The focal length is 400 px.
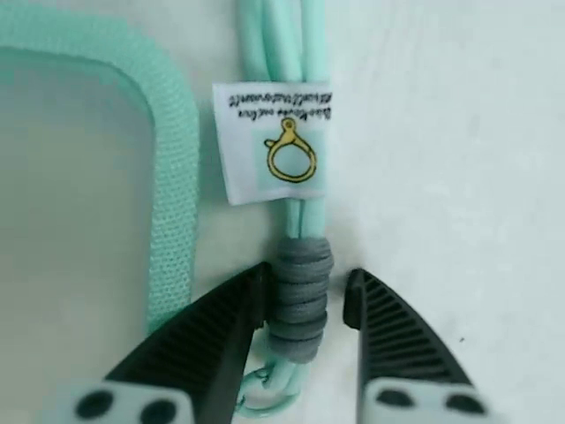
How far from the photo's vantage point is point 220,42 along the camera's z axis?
114mm

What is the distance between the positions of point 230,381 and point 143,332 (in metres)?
0.05

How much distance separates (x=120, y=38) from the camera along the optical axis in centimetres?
10.0

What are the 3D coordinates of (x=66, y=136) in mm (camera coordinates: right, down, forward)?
(-57, -19, 110)

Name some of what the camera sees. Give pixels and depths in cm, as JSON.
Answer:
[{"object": "grey wrap", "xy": [301, 274], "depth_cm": 11.7}]

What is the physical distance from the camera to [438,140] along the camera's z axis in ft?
0.41

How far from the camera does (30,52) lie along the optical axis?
10.3cm

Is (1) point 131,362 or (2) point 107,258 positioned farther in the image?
(2) point 107,258

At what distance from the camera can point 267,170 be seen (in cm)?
11.7

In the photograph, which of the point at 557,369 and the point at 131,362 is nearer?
the point at 131,362

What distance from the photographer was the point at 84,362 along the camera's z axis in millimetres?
131

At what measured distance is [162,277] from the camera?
4.40 inches

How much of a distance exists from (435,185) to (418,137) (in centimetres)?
1.7

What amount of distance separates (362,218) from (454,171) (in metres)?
0.03

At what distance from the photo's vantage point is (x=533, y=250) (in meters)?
0.14

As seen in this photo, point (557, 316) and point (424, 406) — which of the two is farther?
point (557, 316)

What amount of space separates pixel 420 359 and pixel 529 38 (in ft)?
0.32

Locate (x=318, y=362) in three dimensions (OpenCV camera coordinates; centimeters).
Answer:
(1.5, 5.7, 14.6)
